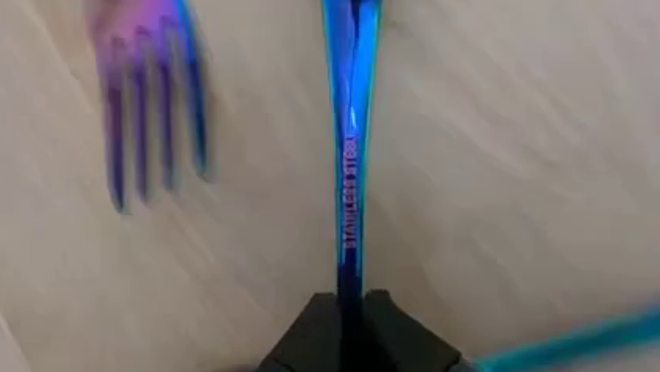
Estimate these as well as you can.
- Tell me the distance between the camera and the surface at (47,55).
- around 120 millimetres
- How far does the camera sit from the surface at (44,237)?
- around 116 millimetres
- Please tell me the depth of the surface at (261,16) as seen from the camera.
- around 117 millimetres
